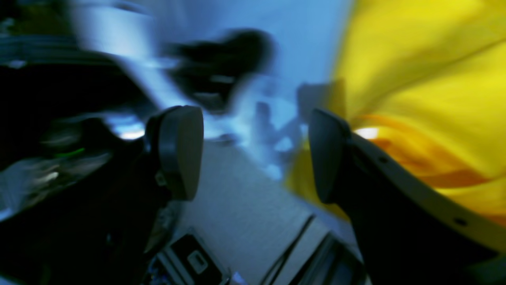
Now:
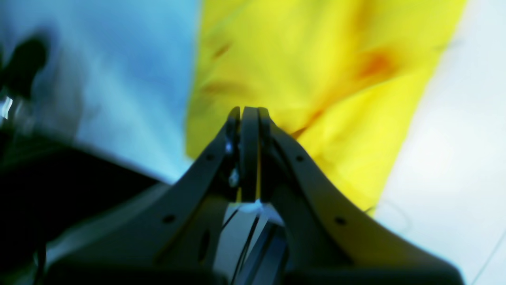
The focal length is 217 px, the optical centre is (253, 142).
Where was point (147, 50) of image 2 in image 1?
[294, 33]
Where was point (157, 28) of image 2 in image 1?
[322, 12]
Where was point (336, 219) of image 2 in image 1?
on the gripper
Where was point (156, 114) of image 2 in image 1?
[269, 105]
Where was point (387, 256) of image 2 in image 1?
on the gripper
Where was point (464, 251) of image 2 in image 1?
out of view
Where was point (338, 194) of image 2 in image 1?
on the gripper
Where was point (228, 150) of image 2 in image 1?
on the gripper
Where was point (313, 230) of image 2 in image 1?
on the gripper
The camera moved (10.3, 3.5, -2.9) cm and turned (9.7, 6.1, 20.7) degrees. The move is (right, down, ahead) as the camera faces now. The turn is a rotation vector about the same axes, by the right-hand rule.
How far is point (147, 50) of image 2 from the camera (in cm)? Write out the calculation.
Same point in image 1: (294, 33)
Lens distortion: small
Without the rotation = (294, 33) rotated by (-9.7, -6.1, -20.7) degrees = (237, 73)
Parallax in x = 237 - 147 = 90 px
Pixels from centre = 237 - 253 = -16 px
Depth = (focal length * move right - pixels from centre * move ahead) / parallax = (217 * 10.3 - (-16) * (-2.9)) / 90 = (2235.1 - 46.4) / 90 = 2188.7 / 90 = 24.3 cm
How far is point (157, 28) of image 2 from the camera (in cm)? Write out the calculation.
Same point in image 1: (322, 12)
Lens distortion: small
Without the rotation = (322, 12) rotated by (-9.7, -6.1, -20.7) degrees = (254, 49)
Parallax in x = 254 - 157 = 97 px
Pixels from centre = 254 - 253 = 1 px
Depth = (focal length * move right - pixels from centre * move ahead) / parallax = (217 * 10.3 - 1 * (-2.9)) / 97 = (2235.1 - (-2.9)) / 97 = 2238 / 97 = 23.1 cm
